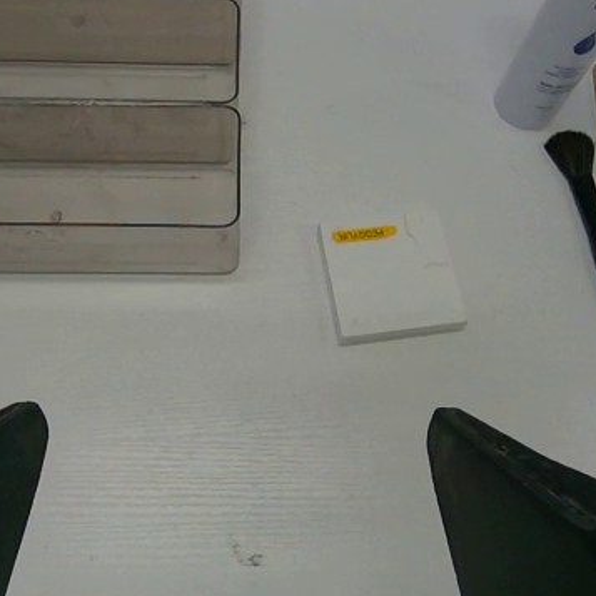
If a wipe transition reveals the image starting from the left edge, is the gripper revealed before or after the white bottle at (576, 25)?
before
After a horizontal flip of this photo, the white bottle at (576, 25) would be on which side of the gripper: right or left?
left
